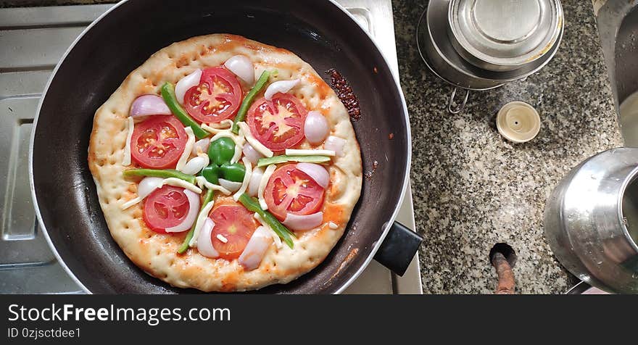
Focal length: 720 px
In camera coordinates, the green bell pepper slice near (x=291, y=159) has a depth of 59.0 cm.
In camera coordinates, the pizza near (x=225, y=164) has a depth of 58.8 cm.
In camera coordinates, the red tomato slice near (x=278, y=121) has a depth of 59.7 cm.
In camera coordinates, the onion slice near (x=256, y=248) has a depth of 57.0 cm.
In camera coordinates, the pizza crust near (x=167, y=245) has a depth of 58.0 cm.
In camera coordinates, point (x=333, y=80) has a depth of 62.6 cm.
